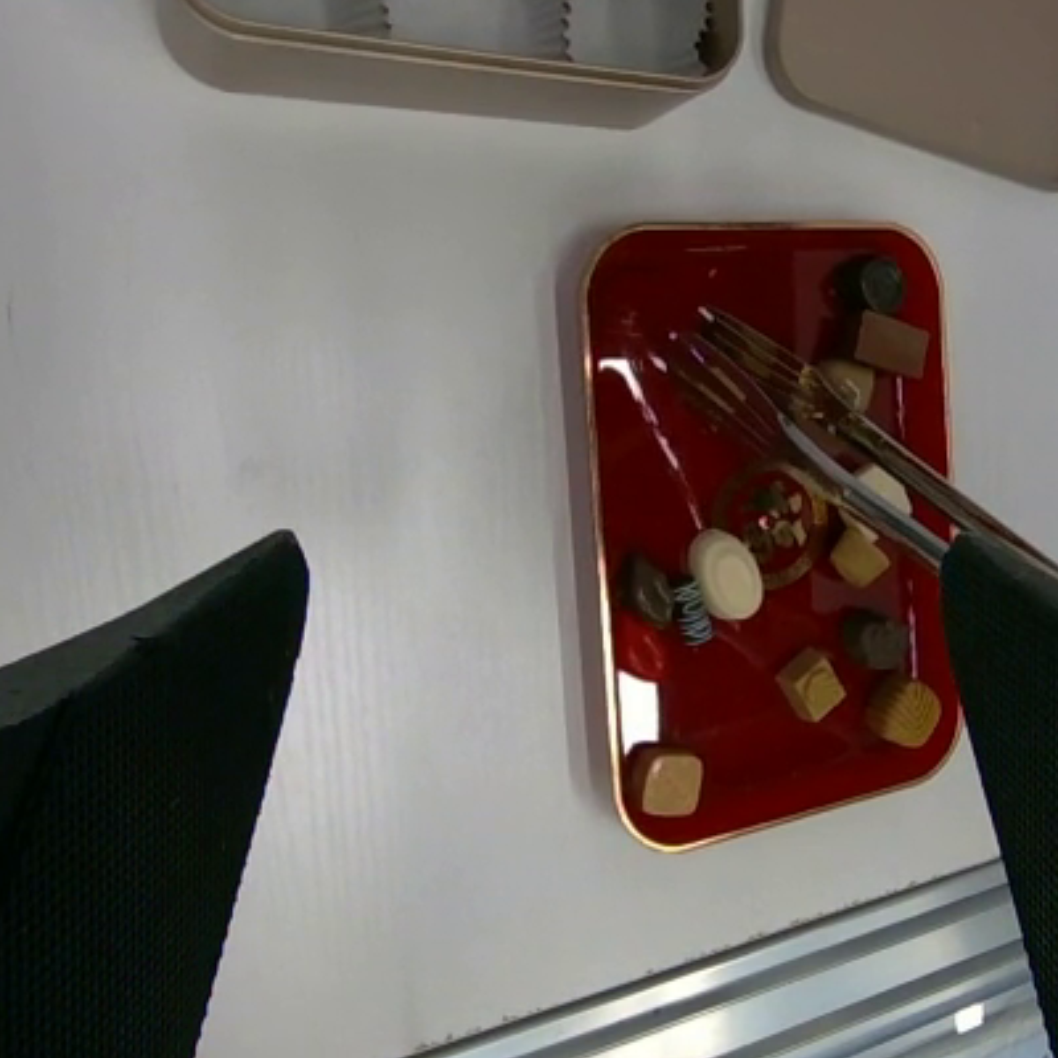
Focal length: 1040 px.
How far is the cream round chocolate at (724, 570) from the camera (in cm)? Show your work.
Physical size ≈ 3.9 cm
Endpoints: (706, 529), (747, 618)
Size in pixels = sqrt((747 - 706)^2 + (618 - 529)^2) = 98 px
Depth = focal length * physical size / size in pixels = 1040 * 3.9 / 98 = 41.4 cm
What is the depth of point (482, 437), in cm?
37.9
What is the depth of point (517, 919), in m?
0.388
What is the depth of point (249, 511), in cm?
34.5
